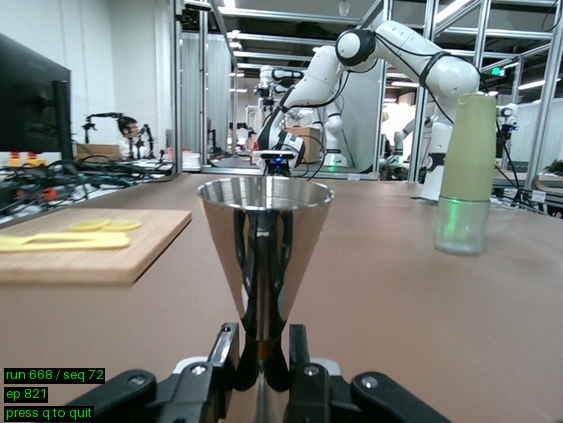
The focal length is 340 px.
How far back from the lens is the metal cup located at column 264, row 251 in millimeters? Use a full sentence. From where the picture was taken, the metal cup located at column 264, row 251 is about 99 mm away.
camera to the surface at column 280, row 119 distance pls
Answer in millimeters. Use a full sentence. The image puts the surface at column 280, row 119 at a depth of 1315 mm.
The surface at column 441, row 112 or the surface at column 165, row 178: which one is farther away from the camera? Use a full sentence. Of the surface at column 441, row 112 and the surface at column 165, row 178, the one with the larger depth is the surface at column 165, row 178.
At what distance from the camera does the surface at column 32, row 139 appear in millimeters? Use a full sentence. From where the picture was taken, the surface at column 32, row 139 is about 1048 mm away.
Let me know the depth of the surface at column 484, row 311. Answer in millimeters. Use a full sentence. The range from the camera to the surface at column 484, row 311 is 336 mm.
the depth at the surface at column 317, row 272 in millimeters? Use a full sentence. The range from the camera to the surface at column 317, row 272 is 422 mm.
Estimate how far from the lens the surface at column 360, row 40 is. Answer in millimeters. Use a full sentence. The surface at column 360, row 40 appears at a camera distance of 1025 mm.
